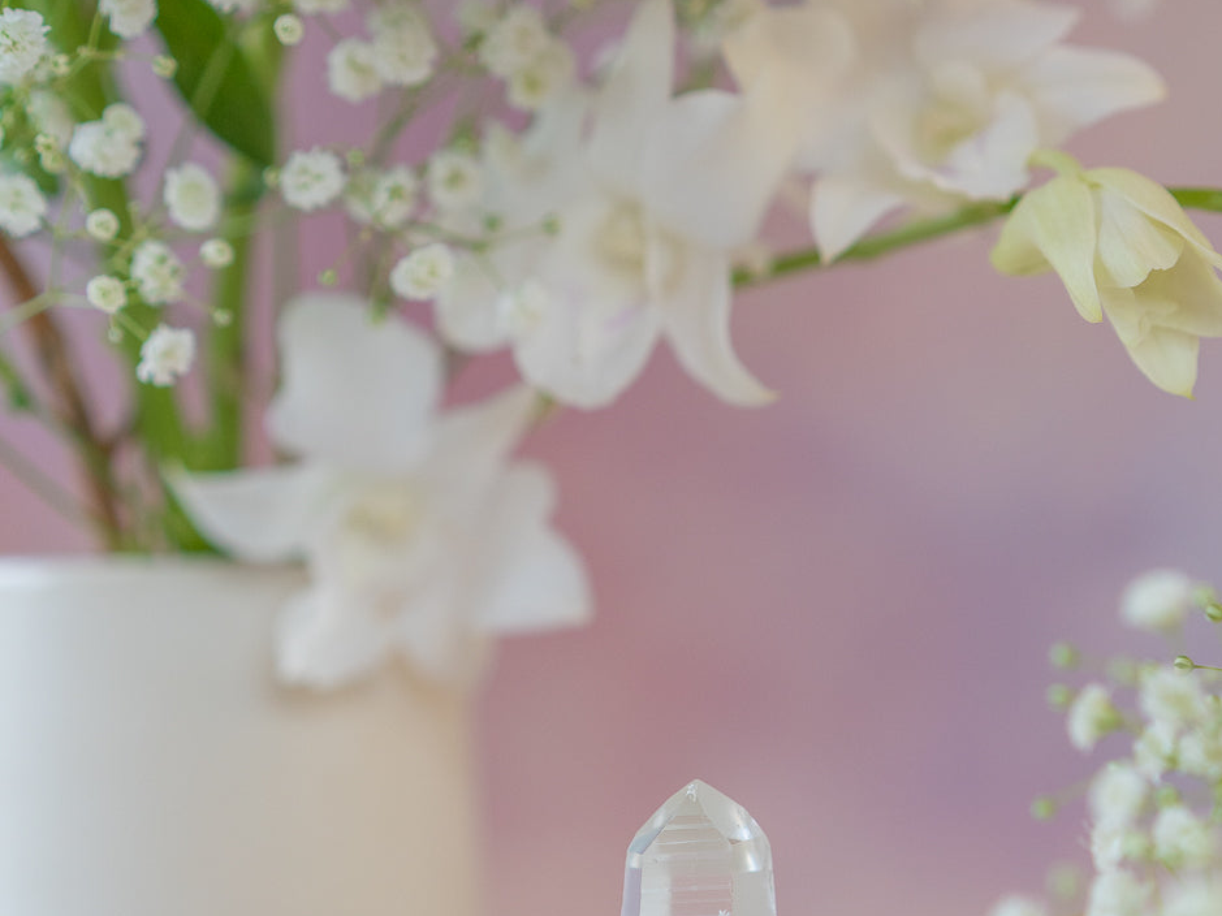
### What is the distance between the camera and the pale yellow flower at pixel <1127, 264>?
I'd say 38.8 centimeters.

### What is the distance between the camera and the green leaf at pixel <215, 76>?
I'd say 48.6 centimeters.

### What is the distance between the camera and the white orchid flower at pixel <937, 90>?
I'd say 45.2 centimeters.

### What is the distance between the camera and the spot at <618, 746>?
I'd say 68.9 centimeters.

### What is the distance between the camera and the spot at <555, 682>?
I'd say 69.6 centimeters.

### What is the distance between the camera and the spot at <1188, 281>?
I'd say 39.6 centimeters.

